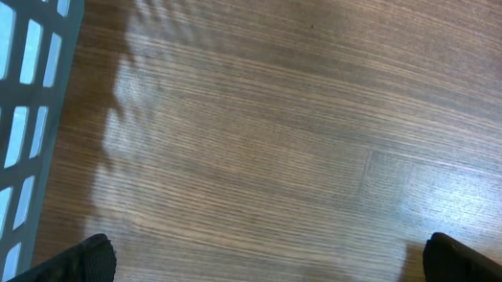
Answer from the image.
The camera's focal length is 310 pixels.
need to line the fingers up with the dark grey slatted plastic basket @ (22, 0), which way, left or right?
The dark grey slatted plastic basket lies to the gripper's left.
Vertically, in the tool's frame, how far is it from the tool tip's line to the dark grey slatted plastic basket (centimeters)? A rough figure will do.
In the gripper frame, the vertical correction needed to align with the dark grey slatted plastic basket is 7 centimeters up.
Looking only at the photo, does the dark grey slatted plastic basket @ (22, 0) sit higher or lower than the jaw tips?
The dark grey slatted plastic basket @ (22, 0) is higher in the photo.
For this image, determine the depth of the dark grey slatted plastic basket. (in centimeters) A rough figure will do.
Measured from the camera, the dark grey slatted plastic basket is 13 centimeters away.
